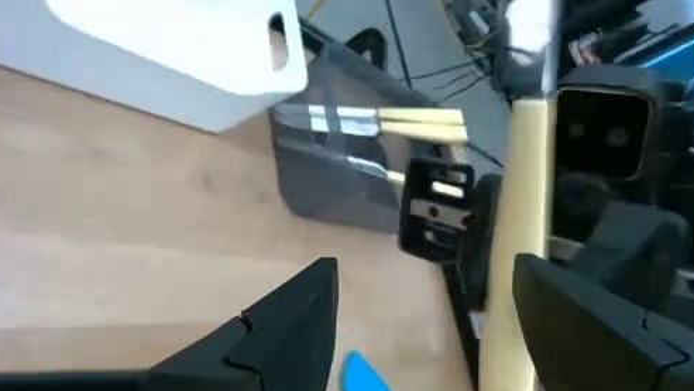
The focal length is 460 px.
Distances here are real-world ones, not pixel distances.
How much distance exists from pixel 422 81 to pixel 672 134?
9.871 feet

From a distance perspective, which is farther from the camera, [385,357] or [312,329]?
[385,357]

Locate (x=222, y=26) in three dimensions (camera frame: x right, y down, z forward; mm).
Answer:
(-108, -148, 404)

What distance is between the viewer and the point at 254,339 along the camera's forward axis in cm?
6.8

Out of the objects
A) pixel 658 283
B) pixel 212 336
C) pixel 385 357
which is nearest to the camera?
pixel 212 336

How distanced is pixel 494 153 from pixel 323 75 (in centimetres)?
336.3

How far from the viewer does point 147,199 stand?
300 mm

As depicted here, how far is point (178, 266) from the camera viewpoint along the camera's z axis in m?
0.30

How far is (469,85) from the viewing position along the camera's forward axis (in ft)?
12.40

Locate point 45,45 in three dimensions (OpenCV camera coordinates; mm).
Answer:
(-159, -79, 252)

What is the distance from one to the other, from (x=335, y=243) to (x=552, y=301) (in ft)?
1.12

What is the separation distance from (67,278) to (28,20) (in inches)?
5.15

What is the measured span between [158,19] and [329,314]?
34.6 cm

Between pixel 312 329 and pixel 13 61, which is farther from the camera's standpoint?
pixel 13 61

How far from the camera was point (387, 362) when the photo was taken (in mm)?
409

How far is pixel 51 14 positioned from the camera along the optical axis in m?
0.23

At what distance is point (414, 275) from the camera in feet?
1.64

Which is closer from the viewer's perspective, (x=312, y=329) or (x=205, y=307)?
(x=312, y=329)

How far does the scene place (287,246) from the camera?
0.38 meters

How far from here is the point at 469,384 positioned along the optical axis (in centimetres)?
49.5

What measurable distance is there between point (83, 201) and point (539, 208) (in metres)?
0.25

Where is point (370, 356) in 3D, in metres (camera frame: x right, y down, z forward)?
(0.021, 0.139, 0.394)

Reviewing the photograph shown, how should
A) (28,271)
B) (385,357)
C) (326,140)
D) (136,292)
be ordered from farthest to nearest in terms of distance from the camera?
1. (385,357)
2. (326,140)
3. (136,292)
4. (28,271)
